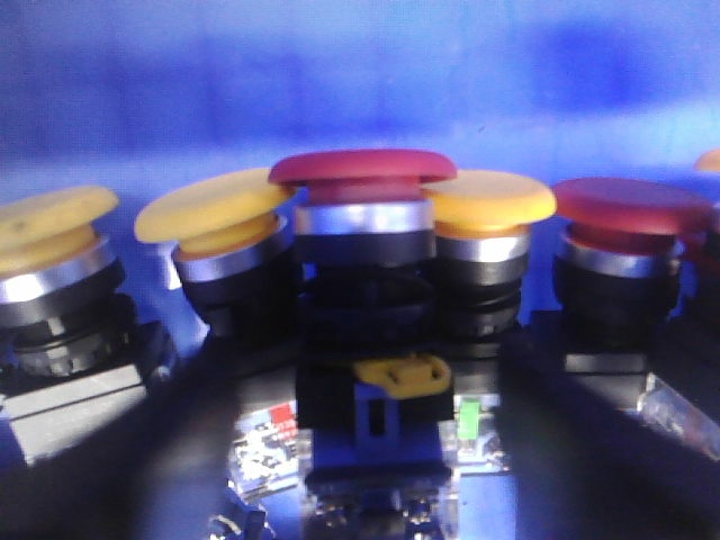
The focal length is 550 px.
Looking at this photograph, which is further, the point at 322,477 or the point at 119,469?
the point at 322,477

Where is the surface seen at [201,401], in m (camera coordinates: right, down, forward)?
(-0.027, 0.026, 0.094)

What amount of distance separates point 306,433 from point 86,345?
0.061 metres

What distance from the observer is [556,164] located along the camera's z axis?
15.6cm

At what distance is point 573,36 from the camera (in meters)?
0.148

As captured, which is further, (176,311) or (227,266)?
(176,311)

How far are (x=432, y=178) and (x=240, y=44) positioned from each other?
0.068 meters

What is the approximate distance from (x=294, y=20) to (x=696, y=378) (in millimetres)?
130

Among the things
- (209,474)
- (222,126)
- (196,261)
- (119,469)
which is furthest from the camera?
(222,126)

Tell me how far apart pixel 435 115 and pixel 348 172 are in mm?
62

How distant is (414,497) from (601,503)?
0.113 ft

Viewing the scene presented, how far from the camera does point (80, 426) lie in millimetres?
128

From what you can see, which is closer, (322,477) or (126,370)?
(322,477)

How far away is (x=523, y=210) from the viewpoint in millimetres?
124

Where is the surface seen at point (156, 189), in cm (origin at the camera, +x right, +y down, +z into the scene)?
(-5.5, -1.5, 14.8)

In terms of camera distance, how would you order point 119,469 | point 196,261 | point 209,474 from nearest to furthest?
point 119,469 < point 209,474 < point 196,261

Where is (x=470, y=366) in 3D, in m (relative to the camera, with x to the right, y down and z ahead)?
(0.027, 0.030, 0.135)

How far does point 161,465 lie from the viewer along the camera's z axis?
79 mm

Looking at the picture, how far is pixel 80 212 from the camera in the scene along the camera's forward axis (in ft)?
0.391

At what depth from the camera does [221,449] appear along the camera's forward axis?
0.331ft

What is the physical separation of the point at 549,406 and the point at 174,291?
0.103 meters

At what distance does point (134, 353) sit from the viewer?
13.1 cm

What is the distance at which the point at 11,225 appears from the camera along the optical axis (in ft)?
0.380
